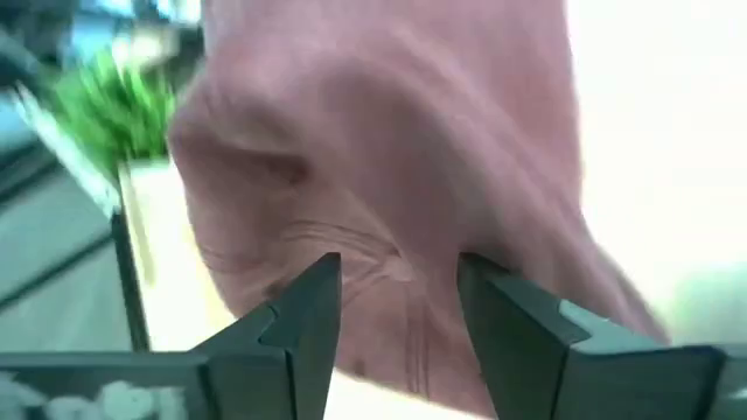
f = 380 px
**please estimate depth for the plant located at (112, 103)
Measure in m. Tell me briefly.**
From the viewpoint of this photo, the plant located at (112, 103) is 0.328 metres away.

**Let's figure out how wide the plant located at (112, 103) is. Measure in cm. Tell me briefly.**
Edge to edge, the plant located at (112, 103) spans 9.5 centimetres.

